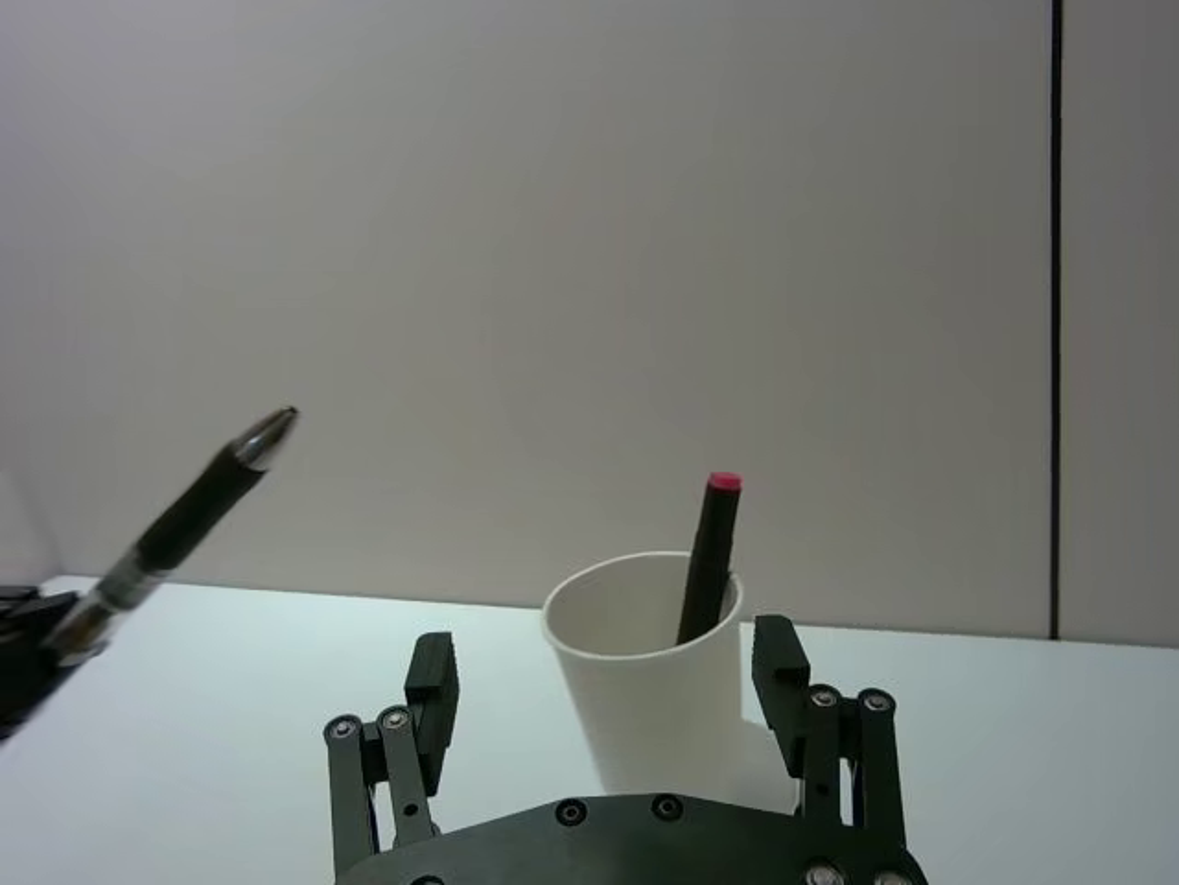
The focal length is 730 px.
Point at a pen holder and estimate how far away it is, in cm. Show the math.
Position in the image: (656, 701)
Edges: (564, 675), (739, 675)
Span in pixels = 739 − 564 = 175 px
Actual span ≈ 7.2 cm
Depth = focal length × actual span / span in pixels = 730 × 7.2 / 175 = 30.0 cm
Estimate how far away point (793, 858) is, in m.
0.102
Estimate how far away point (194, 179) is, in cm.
53.3
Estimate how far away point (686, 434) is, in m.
0.459
